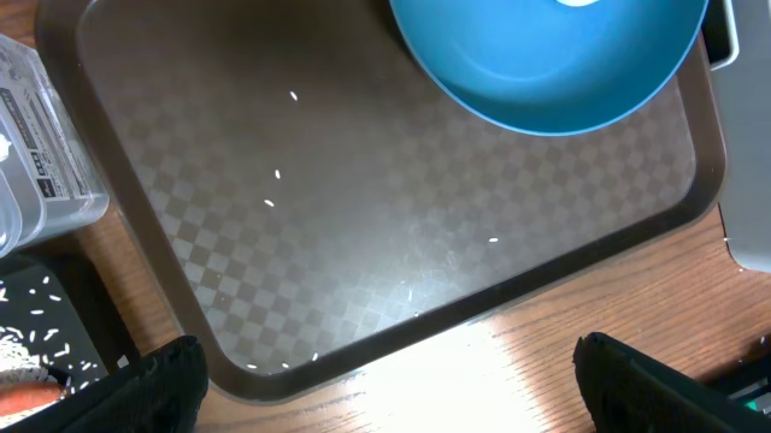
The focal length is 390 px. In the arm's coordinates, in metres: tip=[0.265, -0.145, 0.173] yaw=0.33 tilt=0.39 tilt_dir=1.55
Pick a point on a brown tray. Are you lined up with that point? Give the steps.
Brown tray: pixel (429, 215)
Where the gripper would land: (350, 242)
Offset right in the picture ≈ 0.056 m
Offset up in the picture ≈ 0.019 m
Picture right, in the arm's axes = (cos(yaw), sin(yaw)) = (cos(0.33), sin(0.33)) = (0.946, 0.324)
Picture up, in the arm's axes = (-sin(yaw), cos(yaw)) = (-0.324, 0.946)
Move = offset right · picture right + offset up · picture up = 0.056 · (0.946, 0.324) + 0.019 · (-0.324, 0.946) = (0.047, 0.036) m
Target = tip + move = (0.265, -0.145) + (0.047, 0.036) = (0.312, -0.109) m
Distance to move = √(0.047² + 0.036²) = 0.059 m
Lined up (within 0.02 m)? 0.059 ≥ 0.02, so no
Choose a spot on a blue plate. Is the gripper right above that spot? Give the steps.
Blue plate: pixel (552, 66)
Where the gripper would land: (350, 242)
Offset right in the picture ≈ 0.142 m
Offset up in the picture ≈ 0.126 m
Picture right, in the arm's axes = (cos(yaw), sin(yaw)) = (cos(0.33), sin(0.33)) = (0.946, 0.324)
Picture up, in the arm's axes = (-sin(yaw), cos(yaw)) = (-0.324, 0.946)
Move = offset right · picture right + offset up · picture up = 0.142 · (0.946, 0.324) + 0.126 · (-0.324, 0.946) = (0.094, 0.165) m
Target = tip + move = (0.265, -0.145) + (0.094, 0.165) = (0.359, 0.020) m
Distance to move = √(0.094² + 0.165²) = 0.190 m
Lined up (within 0.02 m)? 0.190 ≥ 0.02, so no
